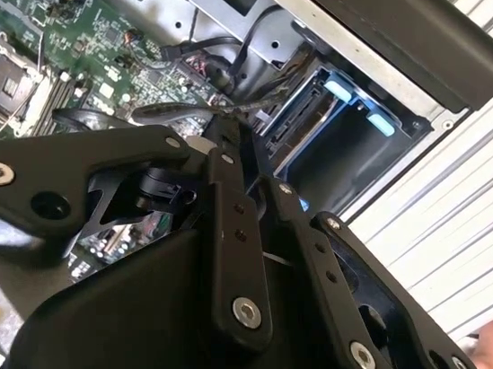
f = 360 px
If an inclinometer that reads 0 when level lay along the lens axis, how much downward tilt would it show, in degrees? About 64°.
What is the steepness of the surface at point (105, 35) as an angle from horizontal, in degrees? About 3°.
